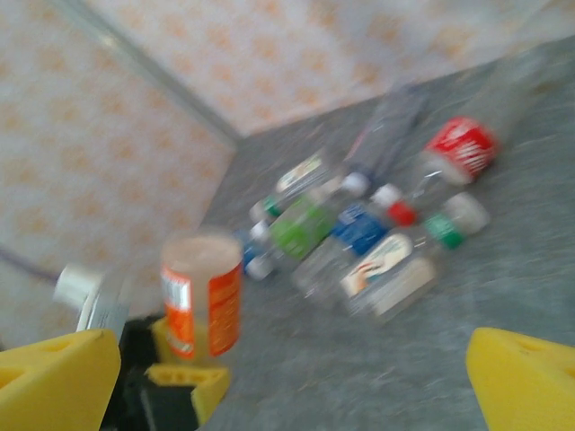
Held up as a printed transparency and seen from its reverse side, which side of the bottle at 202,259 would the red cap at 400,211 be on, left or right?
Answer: left
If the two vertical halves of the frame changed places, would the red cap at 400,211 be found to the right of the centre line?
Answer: no
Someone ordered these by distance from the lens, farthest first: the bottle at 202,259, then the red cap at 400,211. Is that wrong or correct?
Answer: wrong
